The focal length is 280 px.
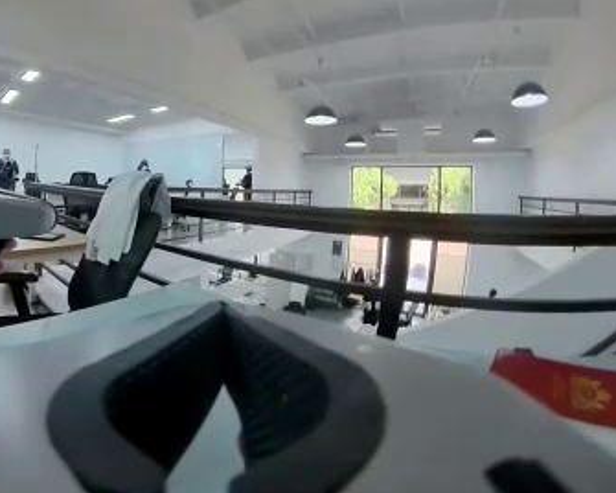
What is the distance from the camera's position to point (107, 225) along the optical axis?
983 mm

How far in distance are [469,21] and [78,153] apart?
7.747m

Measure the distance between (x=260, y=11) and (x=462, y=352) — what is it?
15.624 ft

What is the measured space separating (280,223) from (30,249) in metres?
1.148

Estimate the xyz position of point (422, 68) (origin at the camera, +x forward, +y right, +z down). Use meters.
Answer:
(4.490, 2.301, -3.089)

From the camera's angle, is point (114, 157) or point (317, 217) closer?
point (317, 217)

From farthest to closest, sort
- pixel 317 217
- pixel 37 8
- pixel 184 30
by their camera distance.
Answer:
pixel 184 30 > pixel 37 8 > pixel 317 217

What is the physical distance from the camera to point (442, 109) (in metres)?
5.948

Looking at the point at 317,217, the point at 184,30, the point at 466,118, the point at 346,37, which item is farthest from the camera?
the point at 466,118

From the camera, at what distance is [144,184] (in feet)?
3.217

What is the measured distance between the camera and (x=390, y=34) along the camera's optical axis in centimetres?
378.7

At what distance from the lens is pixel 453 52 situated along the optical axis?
4252 mm

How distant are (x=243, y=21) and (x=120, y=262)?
4509 mm

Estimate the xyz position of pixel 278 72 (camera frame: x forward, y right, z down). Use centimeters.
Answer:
(500.9, -46.7, -356.6)

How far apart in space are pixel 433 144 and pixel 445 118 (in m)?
0.704

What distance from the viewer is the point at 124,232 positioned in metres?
0.953

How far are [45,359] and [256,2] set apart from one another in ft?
15.255

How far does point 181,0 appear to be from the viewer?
2622mm

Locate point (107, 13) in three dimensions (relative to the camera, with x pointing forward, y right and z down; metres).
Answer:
(1.853, -2.188, -2.590)

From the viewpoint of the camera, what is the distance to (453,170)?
623.2 cm

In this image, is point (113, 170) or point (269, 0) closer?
point (269, 0)

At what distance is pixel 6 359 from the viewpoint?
31.9 cm

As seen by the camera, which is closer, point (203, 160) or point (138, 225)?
point (138, 225)
